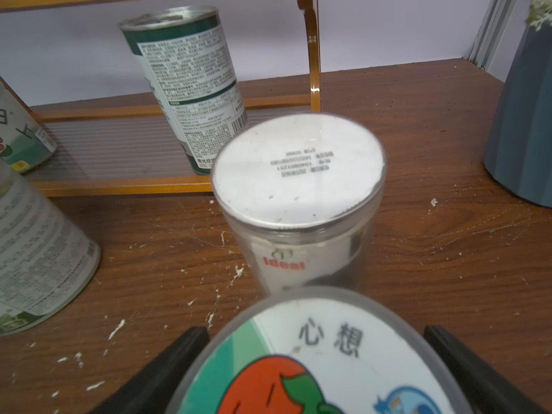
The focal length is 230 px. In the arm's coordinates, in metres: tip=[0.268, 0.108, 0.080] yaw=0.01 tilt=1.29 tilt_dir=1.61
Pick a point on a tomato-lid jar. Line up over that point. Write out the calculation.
Tomato-lid jar: at (323, 366)
Spot straight below the gripper: (307, 341)
Gap right in the picture ≈ 0.007 m
Gap up in the picture ≈ -0.015 m
Picture right, in the arm's axes = (cos(yaw), sin(yaw)) = (cos(0.01), sin(0.01)) = (1.000, 0.010)
Picture up, in the arm's axes = (-sin(yaw), cos(yaw)) = (-0.010, 1.000)
Move = gap right × picture right + gap up × picture up = 0.007 × (1.000, 0.010) + (-0.015) × (-0.010, 1.000) = (0.007, -0.015) m
Target = tip + move = (0.268, 0.108) + (0.007, -0.015) = (0.275, 0.093) m
Length of the move = √(0.007² + (-0.015)²) = 0.017 m
Lined up before moving (within 0.02 m)? 0.017 < 0.02, so yes
